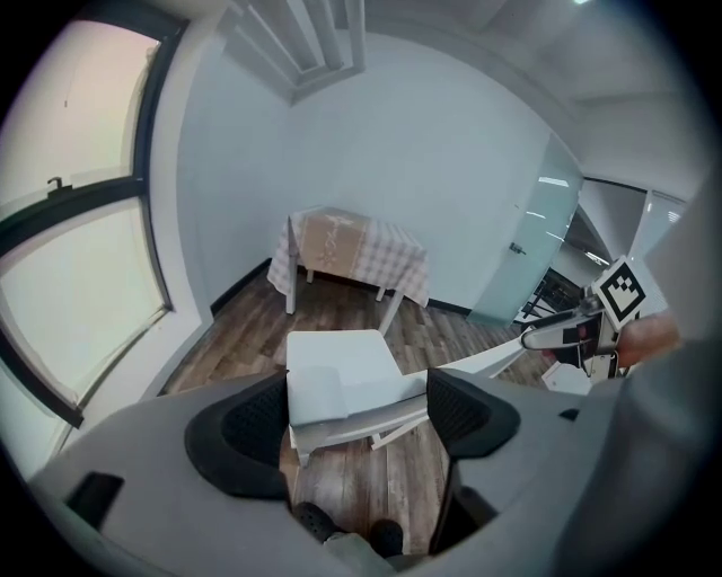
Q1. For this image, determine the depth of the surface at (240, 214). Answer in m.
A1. about 0.99 meters

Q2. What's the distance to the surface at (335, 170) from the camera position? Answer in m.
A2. about 1.25 meters

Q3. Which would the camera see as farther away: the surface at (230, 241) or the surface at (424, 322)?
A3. the surface at (424, 322)

